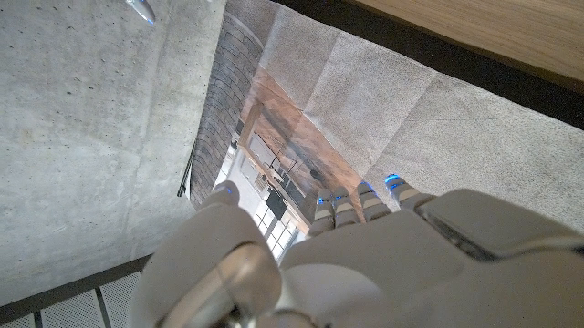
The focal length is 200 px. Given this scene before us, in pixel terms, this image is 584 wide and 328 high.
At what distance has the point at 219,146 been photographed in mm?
791

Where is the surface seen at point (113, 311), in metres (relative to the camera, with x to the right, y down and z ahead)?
(-0.954, 0.671, 1.075)

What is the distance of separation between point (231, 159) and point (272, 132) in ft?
0.724

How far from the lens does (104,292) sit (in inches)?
44.12

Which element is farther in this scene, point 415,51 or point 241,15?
point 241,15

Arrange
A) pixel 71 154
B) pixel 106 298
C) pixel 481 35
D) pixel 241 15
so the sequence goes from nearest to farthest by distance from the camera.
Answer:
pixel 481 35 → pixel 241 15 → pixel 71 154 → pixel 106 298

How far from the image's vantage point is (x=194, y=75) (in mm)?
862

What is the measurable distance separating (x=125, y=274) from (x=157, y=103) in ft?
3.327

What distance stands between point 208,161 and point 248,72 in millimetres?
375

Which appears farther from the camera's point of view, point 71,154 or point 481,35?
point 71,154

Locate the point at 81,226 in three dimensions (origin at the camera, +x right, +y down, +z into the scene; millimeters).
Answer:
(-989, 226, 946)

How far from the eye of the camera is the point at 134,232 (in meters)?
1.178

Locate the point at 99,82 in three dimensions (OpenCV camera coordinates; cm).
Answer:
(-65.4, -28.6, 68.5)

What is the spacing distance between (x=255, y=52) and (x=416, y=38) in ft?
1.466

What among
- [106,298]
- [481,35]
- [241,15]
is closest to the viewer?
[481,35]

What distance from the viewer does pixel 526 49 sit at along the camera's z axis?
296mm

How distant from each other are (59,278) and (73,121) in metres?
0.850

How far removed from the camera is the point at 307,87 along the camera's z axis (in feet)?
1.767

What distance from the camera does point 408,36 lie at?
17.04 inches

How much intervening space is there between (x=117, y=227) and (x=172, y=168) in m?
0.410

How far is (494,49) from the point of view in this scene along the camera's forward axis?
33.7 centimetres

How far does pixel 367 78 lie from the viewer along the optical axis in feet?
1.467

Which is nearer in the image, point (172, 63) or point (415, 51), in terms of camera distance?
point (415, 51)
